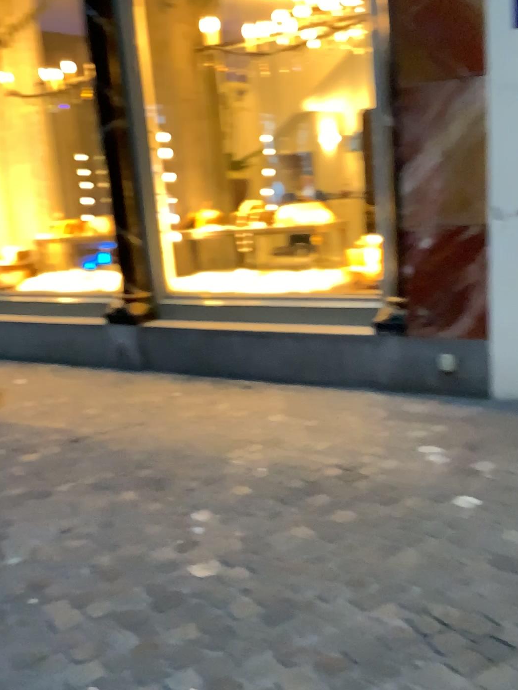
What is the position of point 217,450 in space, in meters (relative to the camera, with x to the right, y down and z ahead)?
(-0.19, 0.50, 3.77)

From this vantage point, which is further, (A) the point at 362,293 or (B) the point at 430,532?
(A) the point at 362,293

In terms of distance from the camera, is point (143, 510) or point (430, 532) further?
point (143, 510)

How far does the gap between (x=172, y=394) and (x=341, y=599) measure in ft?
8.41

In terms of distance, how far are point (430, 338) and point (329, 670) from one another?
8.10ft

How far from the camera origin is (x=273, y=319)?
4.89 metres

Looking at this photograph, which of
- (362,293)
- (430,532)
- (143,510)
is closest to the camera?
(430,532)

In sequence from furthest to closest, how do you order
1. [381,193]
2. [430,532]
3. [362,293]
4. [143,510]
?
[362,293], [381,193], [143,510], [430,532]

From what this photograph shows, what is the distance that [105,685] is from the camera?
82.7 inches

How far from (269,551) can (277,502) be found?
40cm

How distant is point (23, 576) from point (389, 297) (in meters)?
2.46

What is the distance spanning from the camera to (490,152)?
3.85 meters

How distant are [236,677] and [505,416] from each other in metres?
2.23

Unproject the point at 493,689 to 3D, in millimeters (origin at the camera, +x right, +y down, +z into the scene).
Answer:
(563, 826, 1901)

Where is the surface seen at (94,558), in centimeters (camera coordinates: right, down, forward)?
(-58, 75, 283)

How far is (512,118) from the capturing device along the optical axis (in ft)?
12.4

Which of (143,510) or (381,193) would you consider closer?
(143,510)

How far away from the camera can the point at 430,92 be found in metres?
3.96

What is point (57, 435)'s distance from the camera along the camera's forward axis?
424cm

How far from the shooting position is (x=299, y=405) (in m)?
4.35

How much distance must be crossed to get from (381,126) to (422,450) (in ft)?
5.68

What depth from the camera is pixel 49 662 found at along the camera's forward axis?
2.24 m

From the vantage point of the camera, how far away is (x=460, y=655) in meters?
2.04
